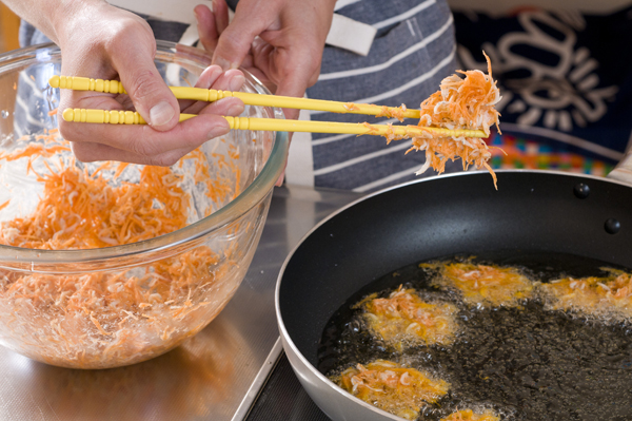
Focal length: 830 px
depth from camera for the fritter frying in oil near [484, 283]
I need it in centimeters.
60
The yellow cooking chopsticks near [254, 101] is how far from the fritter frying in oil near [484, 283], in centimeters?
21
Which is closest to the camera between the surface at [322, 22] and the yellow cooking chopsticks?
yellow cooking chopsticks
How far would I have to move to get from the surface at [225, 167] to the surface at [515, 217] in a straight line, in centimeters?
23
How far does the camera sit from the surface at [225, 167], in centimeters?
64
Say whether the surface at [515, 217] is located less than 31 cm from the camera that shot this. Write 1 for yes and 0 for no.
0
